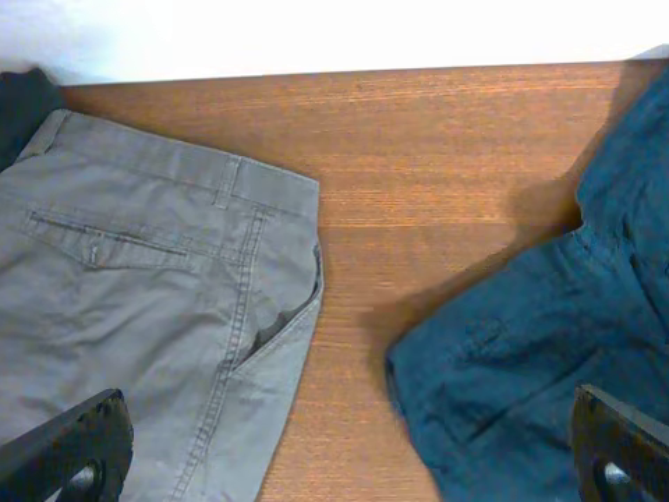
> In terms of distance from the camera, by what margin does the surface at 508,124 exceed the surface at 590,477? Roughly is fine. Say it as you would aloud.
Twelve inches.
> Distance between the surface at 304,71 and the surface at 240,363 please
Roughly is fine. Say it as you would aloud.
Eleven inches.
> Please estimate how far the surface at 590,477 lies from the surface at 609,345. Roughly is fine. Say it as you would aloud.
Thirteen inches.
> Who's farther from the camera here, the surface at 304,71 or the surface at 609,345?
The surface at 304,71.
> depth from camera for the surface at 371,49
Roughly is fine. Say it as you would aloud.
Fifteen inches.
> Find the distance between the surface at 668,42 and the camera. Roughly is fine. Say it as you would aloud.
Fifteen inches.
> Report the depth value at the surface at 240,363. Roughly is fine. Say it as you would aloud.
Fifteen inches.
